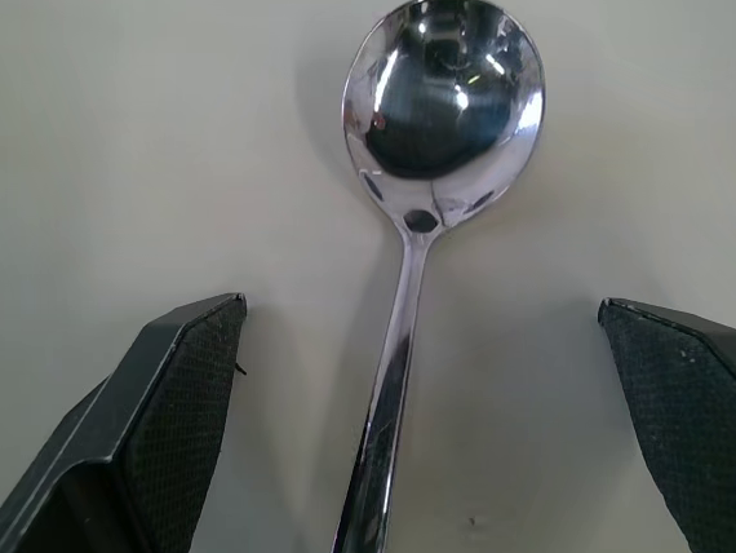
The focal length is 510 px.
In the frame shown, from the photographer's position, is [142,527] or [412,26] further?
[412,26]

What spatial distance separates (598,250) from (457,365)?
41 millimetres

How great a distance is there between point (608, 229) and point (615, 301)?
0.082 feet

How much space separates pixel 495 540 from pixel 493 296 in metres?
0.046

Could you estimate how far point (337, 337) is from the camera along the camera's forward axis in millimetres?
103

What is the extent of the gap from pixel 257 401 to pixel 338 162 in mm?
57

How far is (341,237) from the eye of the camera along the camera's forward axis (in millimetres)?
112

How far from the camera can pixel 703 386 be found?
0.241 ft

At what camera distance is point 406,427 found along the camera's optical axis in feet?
0.314

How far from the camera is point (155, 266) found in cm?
10.6

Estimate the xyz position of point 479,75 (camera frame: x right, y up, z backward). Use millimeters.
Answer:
(24, 43, -109)

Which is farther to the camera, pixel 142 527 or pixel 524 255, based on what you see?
pixel 524 255

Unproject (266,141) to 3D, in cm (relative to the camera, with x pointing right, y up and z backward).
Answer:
(-2.4, 3.2, -11.8)

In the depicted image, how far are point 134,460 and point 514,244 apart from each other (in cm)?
8.5

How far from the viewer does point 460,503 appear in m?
0.091

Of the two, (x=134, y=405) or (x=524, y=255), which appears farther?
(x=524, y=255)

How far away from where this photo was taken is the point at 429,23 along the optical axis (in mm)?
108

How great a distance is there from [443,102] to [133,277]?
7.5 cm

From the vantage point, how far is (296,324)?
10.4 centimetres

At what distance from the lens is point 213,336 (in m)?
0.081

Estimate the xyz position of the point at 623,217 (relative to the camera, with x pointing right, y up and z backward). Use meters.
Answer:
(0.056, 0.013, -0.114)
